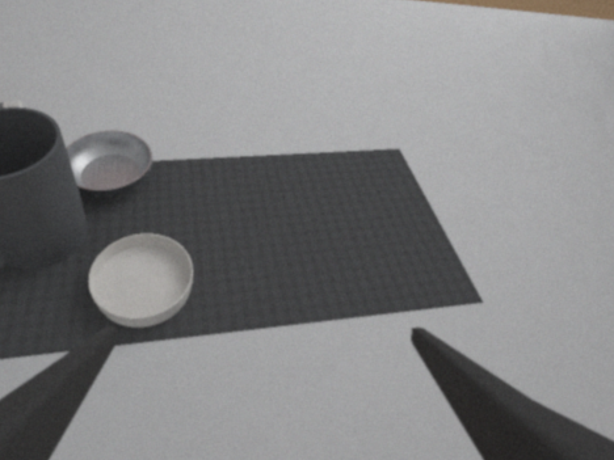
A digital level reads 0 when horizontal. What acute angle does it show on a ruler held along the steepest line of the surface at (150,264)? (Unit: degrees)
0
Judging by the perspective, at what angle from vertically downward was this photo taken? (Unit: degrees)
41
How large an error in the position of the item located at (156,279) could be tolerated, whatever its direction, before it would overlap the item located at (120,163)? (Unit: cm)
6.1
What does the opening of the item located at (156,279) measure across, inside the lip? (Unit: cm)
8.7
